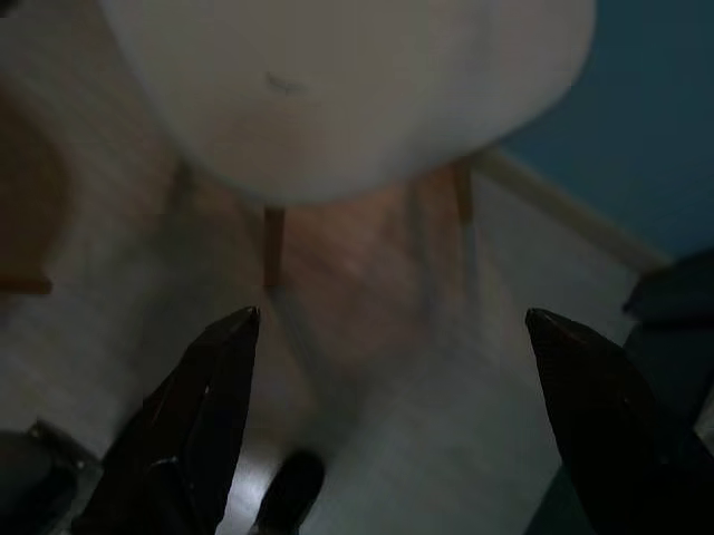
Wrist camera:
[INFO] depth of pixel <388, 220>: 737 millimeters.
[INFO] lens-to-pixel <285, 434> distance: 660 millimeters.
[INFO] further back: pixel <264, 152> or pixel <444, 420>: Pixel <444, 420>.
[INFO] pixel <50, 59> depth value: 852 millimeters.
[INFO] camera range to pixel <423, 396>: 685 millimeters.
